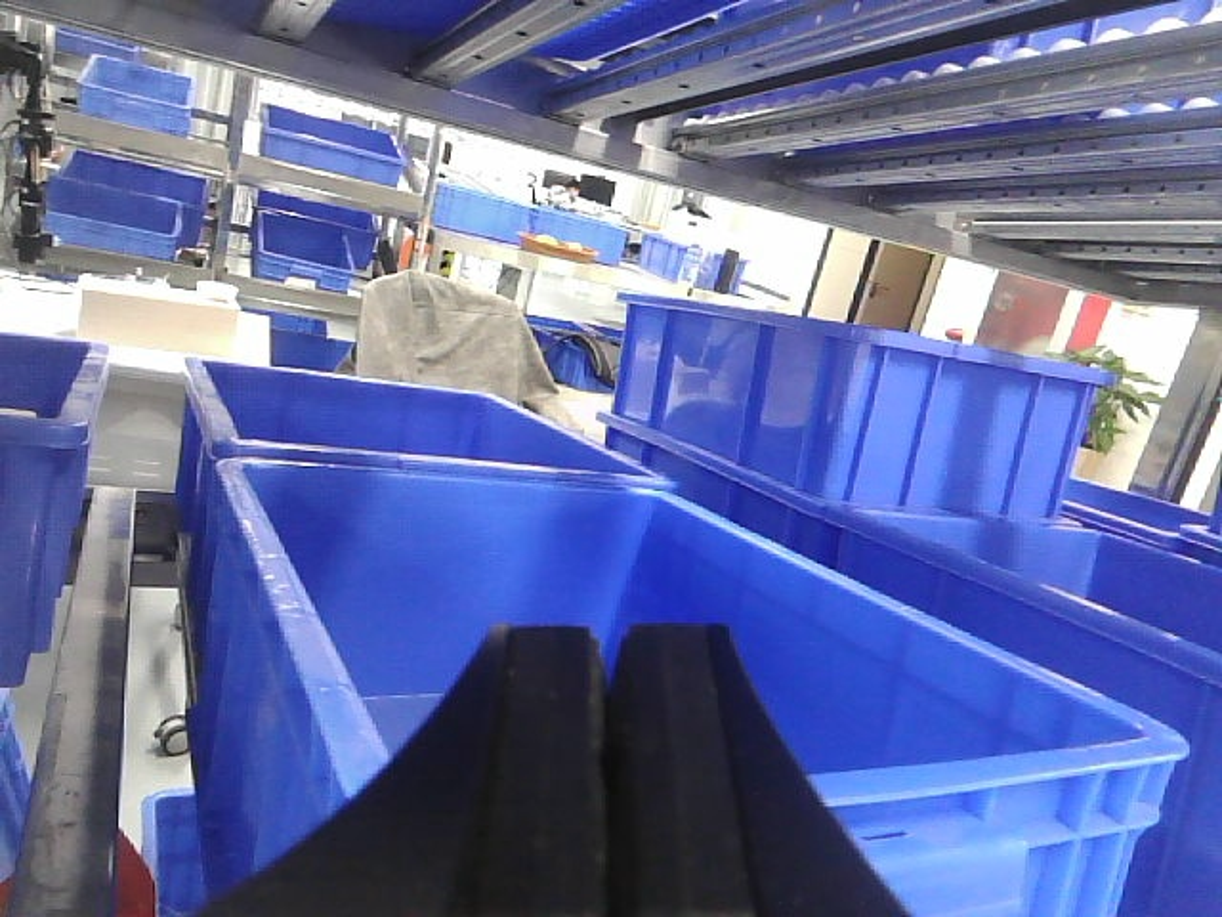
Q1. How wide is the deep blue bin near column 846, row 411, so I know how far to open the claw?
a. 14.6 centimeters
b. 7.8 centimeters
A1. a

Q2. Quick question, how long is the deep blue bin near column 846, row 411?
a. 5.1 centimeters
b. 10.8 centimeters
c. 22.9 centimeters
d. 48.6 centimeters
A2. d

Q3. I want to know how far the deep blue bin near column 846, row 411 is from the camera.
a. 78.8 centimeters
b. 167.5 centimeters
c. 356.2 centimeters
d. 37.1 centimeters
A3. a

